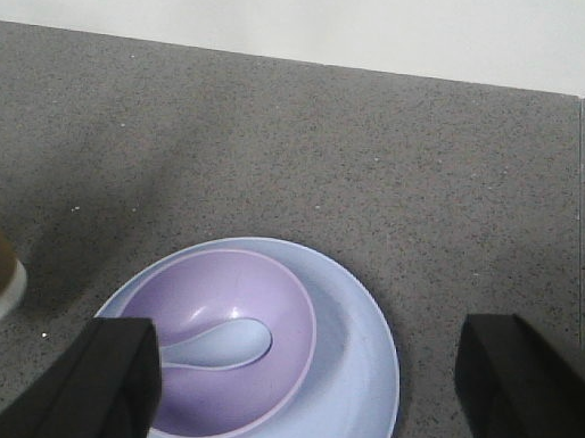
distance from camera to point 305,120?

58.3 cm.

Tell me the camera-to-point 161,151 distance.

57.0 cm.

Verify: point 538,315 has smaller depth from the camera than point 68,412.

Nope.

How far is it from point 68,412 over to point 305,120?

51.9 cm.

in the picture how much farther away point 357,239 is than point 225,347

6.9 cm.

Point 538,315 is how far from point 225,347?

23.0 cm.

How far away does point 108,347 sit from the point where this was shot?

9.9 cm.

